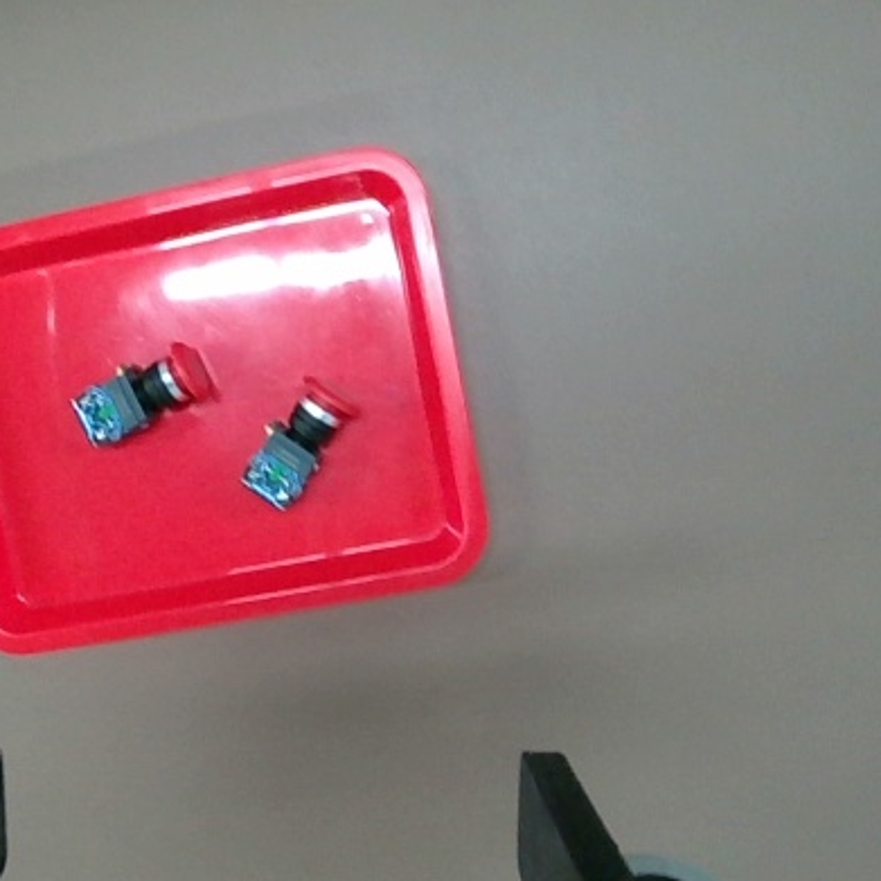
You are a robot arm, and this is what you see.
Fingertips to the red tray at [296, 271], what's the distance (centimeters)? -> 41.8 cm.
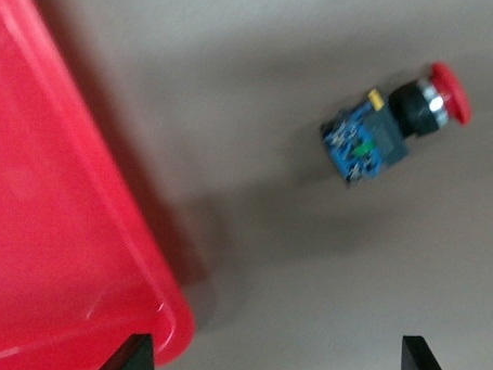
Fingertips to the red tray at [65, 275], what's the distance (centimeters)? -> 18.7 cm.
